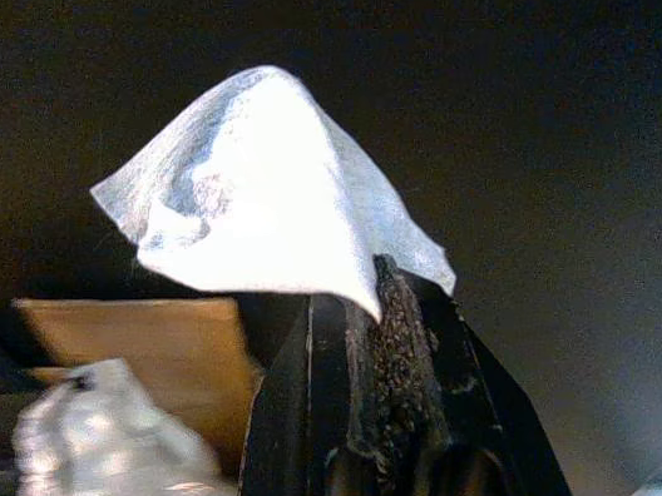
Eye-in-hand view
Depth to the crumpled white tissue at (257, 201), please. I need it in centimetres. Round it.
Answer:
9 centimetres
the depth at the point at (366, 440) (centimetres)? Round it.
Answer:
6 centimetres
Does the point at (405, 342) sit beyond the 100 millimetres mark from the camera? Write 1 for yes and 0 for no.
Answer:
0
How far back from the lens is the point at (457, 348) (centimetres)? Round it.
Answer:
7 centimetres
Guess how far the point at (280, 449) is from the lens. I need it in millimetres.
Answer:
63 millimetres
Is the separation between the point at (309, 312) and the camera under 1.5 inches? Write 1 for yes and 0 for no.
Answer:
0
